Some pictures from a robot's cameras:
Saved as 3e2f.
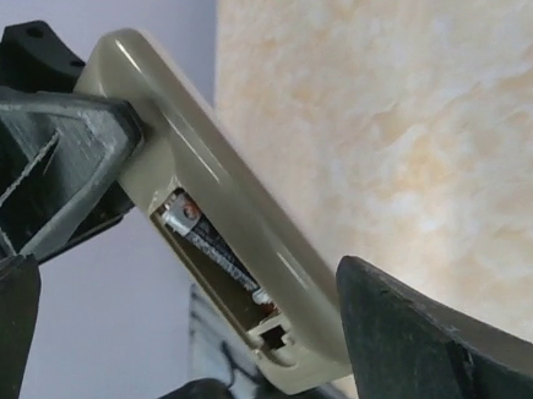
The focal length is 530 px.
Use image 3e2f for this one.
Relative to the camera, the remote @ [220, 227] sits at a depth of 6.4 in.
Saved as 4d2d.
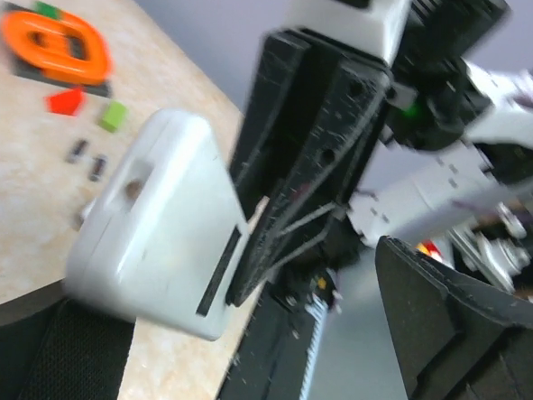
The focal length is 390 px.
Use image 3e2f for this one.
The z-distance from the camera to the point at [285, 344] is 6.6 in.
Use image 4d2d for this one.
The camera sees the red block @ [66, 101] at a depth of 19.9 in.
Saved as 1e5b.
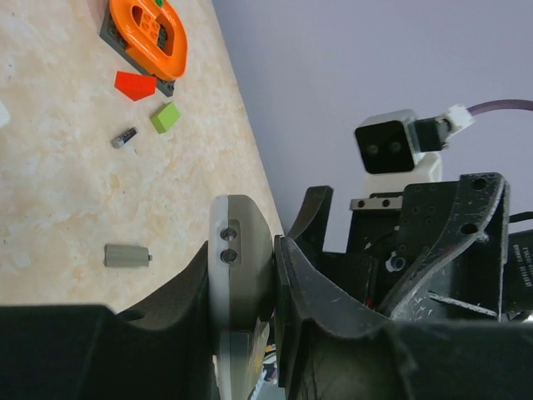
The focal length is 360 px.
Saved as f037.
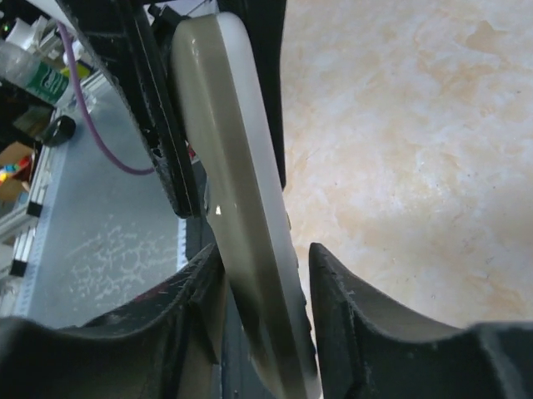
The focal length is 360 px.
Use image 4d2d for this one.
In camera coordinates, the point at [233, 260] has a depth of 6.8 in.
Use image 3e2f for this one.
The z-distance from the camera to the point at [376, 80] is 17.2 in.
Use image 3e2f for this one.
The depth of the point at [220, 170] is 6.3 in.
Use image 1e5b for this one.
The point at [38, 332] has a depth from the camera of 1.2 in.
